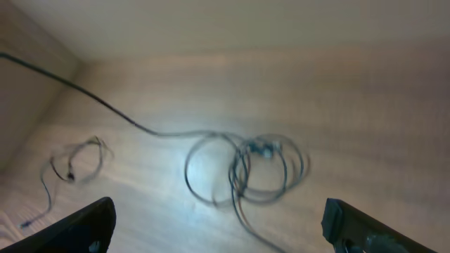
whats the distance gripper tips -> the coil located at (261, 166)
I need it in metres.
Answer: around 0.313 m
